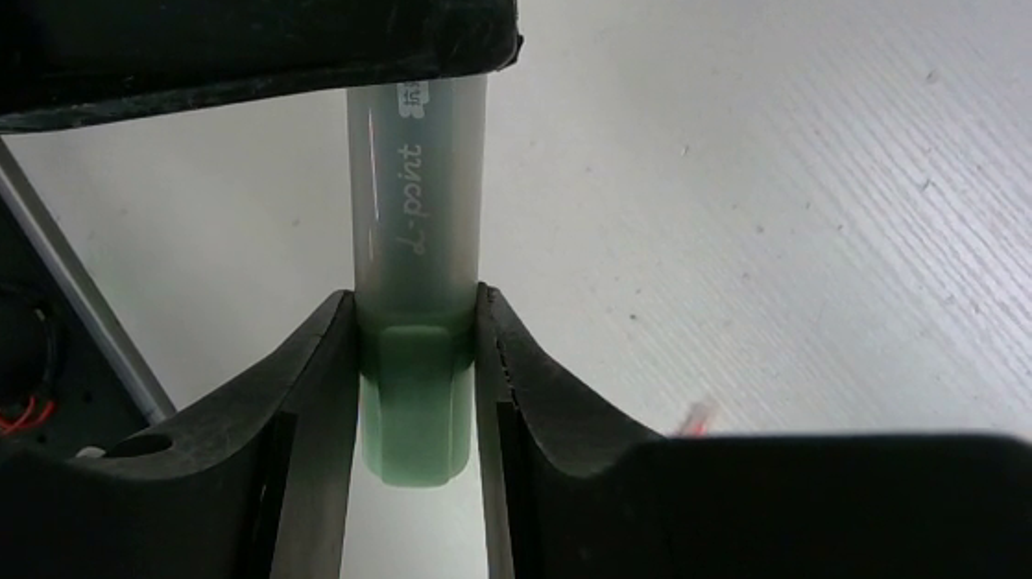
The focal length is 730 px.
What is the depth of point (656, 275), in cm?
30.8
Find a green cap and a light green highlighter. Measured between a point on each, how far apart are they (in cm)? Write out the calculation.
Green cap: pixel (418, 402), depth ~ 13.9 cm
Light green highlighter: pixel (420, 207), depth ~ 12.9 cm
Offset in the image plane ~ 3.7 cm
Depth offset = 13.9 - 12.9 = 1.0 cm
Distance = sqrt(offset in the image plane**2 + depth offset**2) = sqrt(3.7**2 + 1.0**2) = 3.8 cm
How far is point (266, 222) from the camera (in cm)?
36.2
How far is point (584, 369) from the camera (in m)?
0.317
